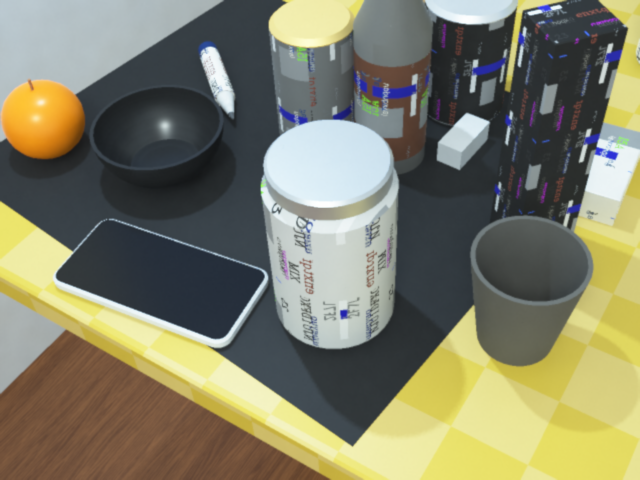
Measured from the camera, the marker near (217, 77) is 74.9 cm away.
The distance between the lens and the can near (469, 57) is 65.6 cm.
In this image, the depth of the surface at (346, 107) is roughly 65.5 cm.
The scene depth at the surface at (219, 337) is 56.0 cm.
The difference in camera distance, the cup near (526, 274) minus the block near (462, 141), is -11.7 cm.
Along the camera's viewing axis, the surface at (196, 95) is 69.5 cm out.
